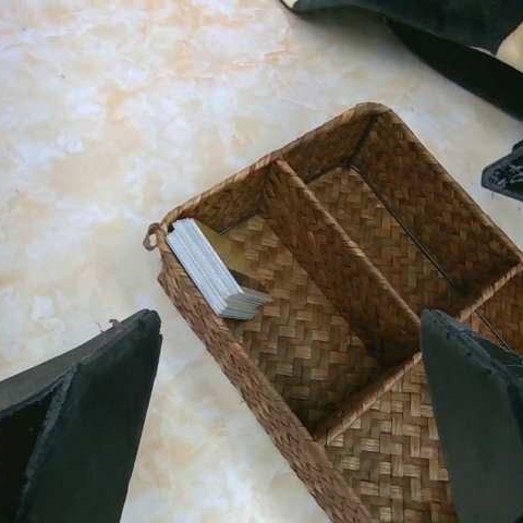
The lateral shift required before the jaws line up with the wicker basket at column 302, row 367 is 0.4 inches right.
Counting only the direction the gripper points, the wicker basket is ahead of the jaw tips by 2.9 inches.
